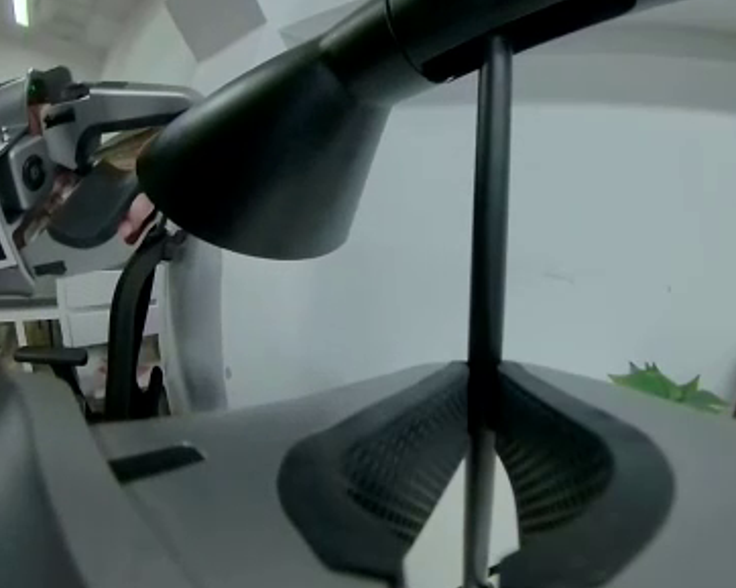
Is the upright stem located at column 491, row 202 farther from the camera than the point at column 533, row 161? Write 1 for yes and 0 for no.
0

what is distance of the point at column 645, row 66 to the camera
roughly 0.245 meters

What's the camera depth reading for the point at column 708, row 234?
roughly 0.250 meters

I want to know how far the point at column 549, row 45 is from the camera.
roughly 0.336 meters

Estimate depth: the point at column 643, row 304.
roughly 0.334 meters

